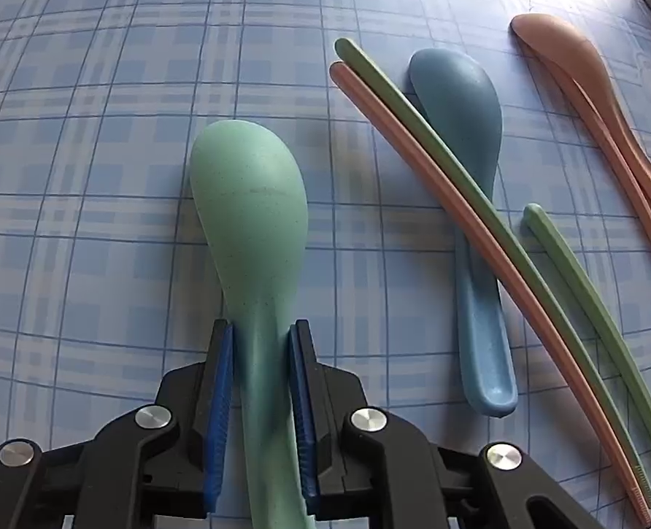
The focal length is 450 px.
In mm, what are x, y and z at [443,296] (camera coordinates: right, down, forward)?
(39, 11, 145)

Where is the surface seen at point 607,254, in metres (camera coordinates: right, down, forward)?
(0.118, -0.001, 0.161)

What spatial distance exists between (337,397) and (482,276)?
0.241 ft

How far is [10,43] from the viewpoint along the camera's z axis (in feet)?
0.50

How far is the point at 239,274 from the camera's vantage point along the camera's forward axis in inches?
4.76

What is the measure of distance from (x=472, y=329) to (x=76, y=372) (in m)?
0.12

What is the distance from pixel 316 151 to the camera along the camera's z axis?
0.15 m

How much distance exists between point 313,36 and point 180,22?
0.06m

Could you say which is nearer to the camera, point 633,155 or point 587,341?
point 587,341

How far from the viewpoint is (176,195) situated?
0.14 m

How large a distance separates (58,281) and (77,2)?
0.14m

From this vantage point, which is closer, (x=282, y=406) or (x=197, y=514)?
(x=197, y=514)

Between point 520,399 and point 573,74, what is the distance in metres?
0.15

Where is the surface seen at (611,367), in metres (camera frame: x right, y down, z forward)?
(0.112, 0.042, 0.146)

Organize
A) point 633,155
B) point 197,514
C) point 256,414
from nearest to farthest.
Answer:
1. point 197,514
2. point 256,414
3. point 633,155

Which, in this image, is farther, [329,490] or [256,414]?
[256,414]

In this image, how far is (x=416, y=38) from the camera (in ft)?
0.59

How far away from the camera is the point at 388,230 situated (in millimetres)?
149

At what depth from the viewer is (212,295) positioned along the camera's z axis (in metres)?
0.13

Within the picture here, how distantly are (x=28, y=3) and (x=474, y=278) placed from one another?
24.0cm

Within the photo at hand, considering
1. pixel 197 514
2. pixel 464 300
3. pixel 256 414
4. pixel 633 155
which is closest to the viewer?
pixel 197 514

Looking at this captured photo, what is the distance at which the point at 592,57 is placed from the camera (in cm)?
17.3

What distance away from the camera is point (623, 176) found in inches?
6.74
